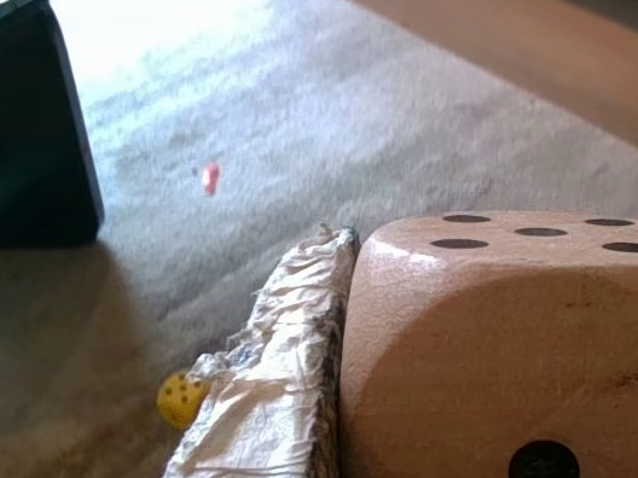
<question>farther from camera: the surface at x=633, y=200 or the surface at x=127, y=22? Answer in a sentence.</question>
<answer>In terms of distance to the camera, between the surface at x=633, y=200 and the surface at x=127, y=22 the larger belongs to the surface at x=127, y=22.</answer>
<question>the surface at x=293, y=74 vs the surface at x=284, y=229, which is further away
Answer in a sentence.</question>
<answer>Comparing the surface at x=284, y=229 and the surface at x=293, y=74, the more distant object is the surface at x=293, y=74.</answer>
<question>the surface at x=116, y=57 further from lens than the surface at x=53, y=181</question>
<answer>yep</answer>
